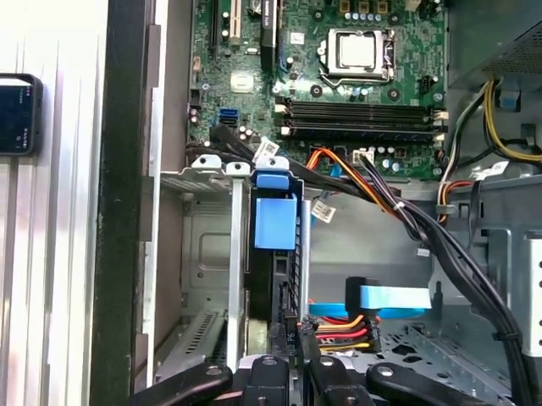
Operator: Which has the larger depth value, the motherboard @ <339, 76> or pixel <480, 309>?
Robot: That would be the motherboard @ <339, 76>.
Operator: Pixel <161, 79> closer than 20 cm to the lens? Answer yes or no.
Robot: Yes.
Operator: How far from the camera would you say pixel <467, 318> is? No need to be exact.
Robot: 28 cm, roughly.
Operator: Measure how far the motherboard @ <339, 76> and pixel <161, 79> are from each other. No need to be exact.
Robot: About 20 cm, straight-line.
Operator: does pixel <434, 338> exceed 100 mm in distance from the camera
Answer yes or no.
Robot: Yes.
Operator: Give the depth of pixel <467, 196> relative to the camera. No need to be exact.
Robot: Roughly 28 cm from the viewpoint.
